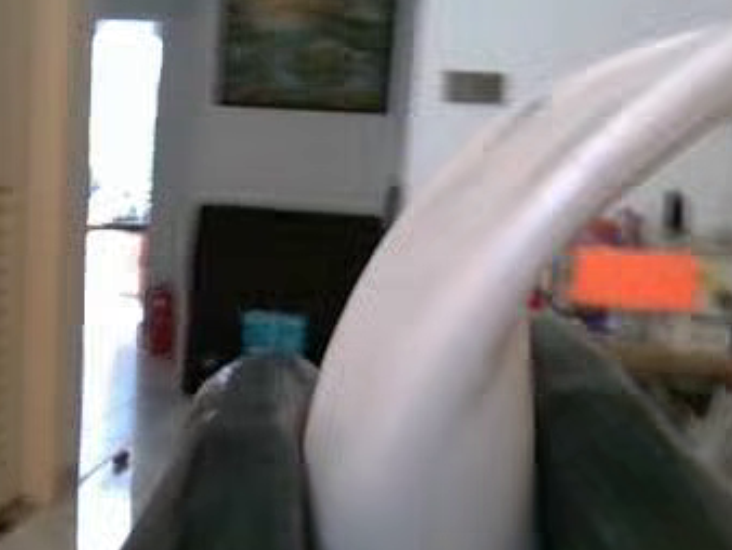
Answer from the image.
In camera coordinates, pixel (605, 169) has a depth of 65 mm.
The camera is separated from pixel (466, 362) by 63 mm.
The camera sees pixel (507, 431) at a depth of 65 mm.
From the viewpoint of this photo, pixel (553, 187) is 65 mm away.
